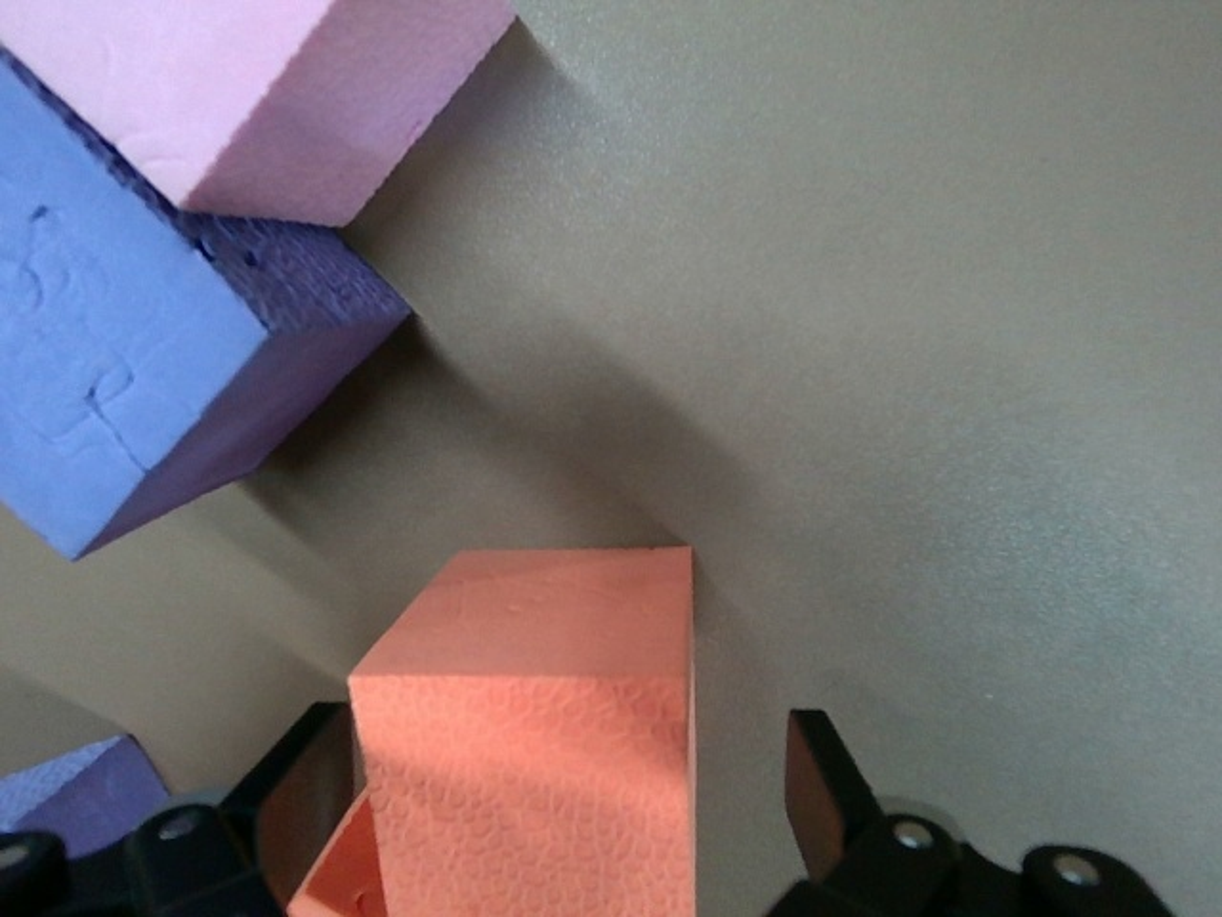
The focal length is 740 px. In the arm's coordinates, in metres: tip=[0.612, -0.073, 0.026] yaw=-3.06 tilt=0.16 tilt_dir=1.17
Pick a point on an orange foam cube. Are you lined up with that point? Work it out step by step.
Orange foam cube: at (537, 746)
Where the gripper would land: (570, 746)
Gap right in the picture ~ 0.000 m
Gap up in the picture ~ 0.022 m
Picture right, in the arm's axes = (cos(yaw), sin(yaw)) = (cos(-3.06), sin(-3.06)) = (-0.997, -0.082)
Picture up, in the arm's axes = (-sin(yaw), cos(yaw)) = (0.082, -0.997)
Move = gap right * picture right + gap up * picture up = 0.000 * (-0.997, -0.082) + 0.022 * (0.082, -0.997) = (0.002, -0.022) m
Goal = tip + move = (0.612, -0.073) + (0.002, -0.022) = (0.614, -0.095) m
Distance to move = sqrt(0.002**2 + (-0.022)**2) = 0.022 m
Lined up (within 0.02 m)? 0.022 >= 0.02, so no
